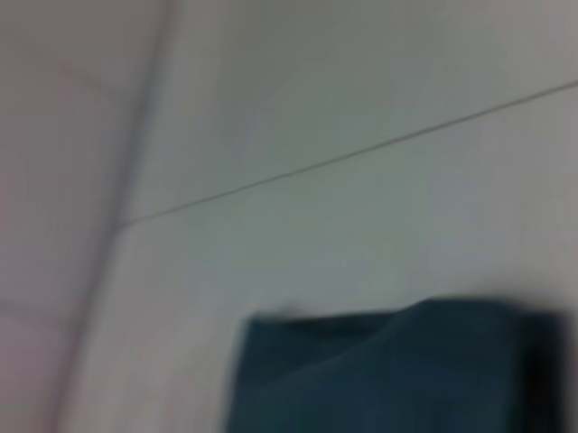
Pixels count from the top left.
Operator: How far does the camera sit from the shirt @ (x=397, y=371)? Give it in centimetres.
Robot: Roughly 36.4 centimetres.
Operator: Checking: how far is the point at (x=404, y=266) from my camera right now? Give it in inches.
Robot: Roughly 15.8 inches.
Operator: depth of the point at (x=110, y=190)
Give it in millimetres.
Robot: Roughly 912 millimetres.
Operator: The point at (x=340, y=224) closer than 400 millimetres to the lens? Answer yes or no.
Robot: No.
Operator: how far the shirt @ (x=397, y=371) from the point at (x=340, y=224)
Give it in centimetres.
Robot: Roughly 15.1 centimetres.
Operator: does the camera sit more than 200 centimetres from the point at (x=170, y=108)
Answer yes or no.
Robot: No.
